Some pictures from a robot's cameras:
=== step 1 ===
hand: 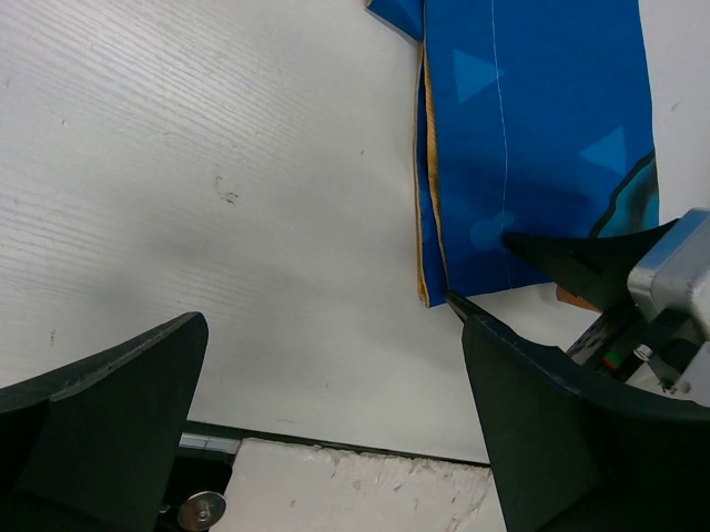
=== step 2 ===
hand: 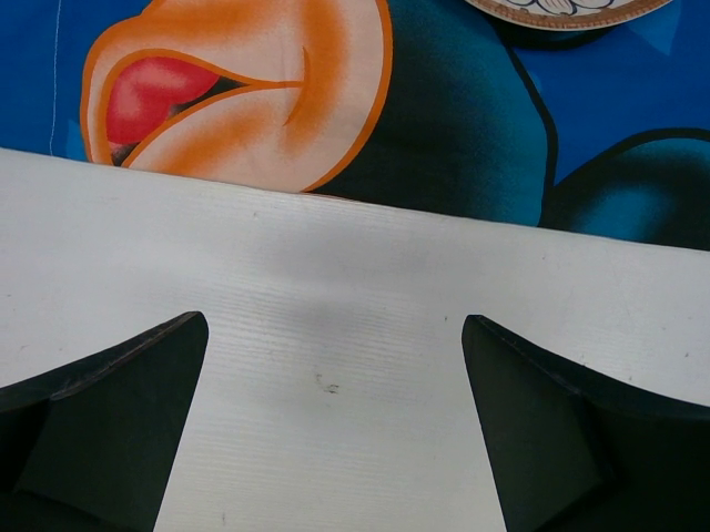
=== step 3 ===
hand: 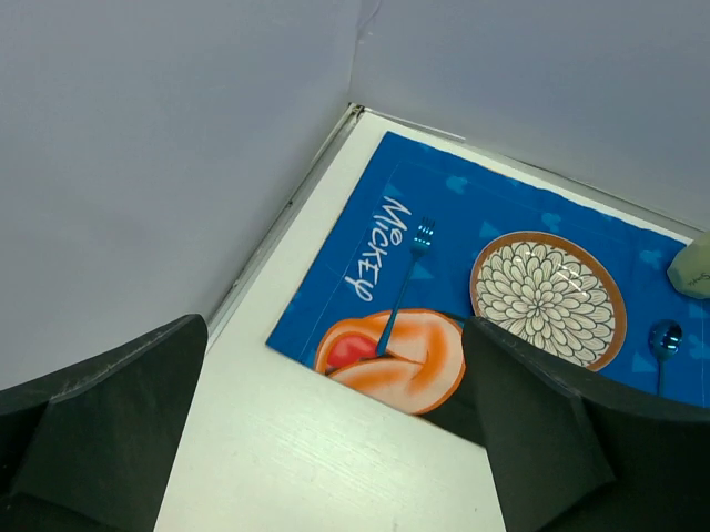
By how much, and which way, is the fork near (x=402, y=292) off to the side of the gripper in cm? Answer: right 7.2
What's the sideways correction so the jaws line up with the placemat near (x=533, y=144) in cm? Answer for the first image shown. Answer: right 12.1
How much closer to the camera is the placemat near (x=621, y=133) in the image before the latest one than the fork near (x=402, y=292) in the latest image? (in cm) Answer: 31.9
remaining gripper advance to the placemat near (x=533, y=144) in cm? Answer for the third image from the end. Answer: 15.8
